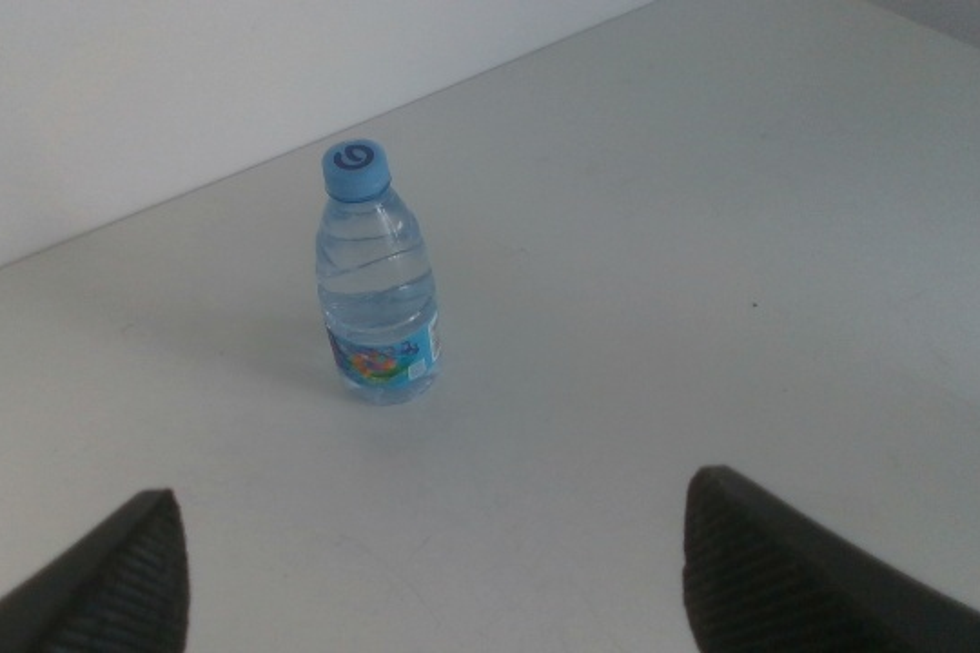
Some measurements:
How wide does the blue cap at (354, 164) measure, in centimeters?
3.1 cm

need distance the bottle at (374, 274) to the blue cap at (354, 164)
Answer in centimeters.
5.9 cm or so.

Determine the physical width of the bottle at (374, 274). Answer in centimeters.
The bottle at (374, 274): about 6.1 cm.

